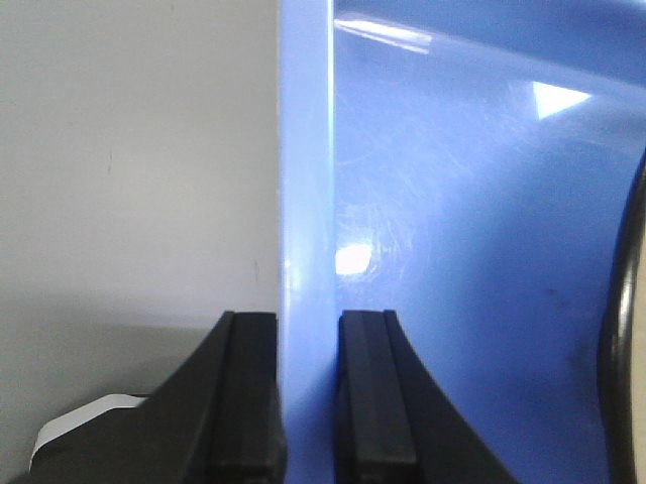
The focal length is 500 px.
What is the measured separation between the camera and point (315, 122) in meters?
0.12

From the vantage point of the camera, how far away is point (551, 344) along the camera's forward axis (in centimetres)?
18.0

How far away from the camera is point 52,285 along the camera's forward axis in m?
0.99

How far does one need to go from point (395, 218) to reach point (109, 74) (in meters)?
1.07

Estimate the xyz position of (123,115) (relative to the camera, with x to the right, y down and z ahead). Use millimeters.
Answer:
(-406, -226, 1083)

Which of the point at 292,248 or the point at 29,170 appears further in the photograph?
the point at 29,170

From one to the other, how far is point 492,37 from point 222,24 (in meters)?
1.08

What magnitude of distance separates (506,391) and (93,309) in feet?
3.21

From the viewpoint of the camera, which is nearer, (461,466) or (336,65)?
(461,466)

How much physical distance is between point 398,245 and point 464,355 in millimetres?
42

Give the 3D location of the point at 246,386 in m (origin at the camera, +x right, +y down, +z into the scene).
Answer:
(-0.011, 0.030, 0.089)

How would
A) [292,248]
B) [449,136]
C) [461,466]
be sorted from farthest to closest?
[449,136] > [292,248] > [461,466]

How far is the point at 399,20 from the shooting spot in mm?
192

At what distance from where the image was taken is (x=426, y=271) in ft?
0.54

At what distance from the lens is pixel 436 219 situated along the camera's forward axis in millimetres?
167

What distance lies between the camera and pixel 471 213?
170 millimetres

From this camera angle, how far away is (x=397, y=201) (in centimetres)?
16.9

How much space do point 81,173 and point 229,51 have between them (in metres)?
0.44

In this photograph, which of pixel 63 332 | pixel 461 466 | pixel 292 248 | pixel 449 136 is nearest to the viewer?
pixel 461 466

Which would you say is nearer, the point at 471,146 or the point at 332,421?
the point at 332,421

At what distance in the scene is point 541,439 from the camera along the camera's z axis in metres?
0.18

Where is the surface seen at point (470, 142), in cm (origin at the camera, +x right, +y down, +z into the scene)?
(5.5, -2.7, 17.3)

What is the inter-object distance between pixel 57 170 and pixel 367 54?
39.40 inches
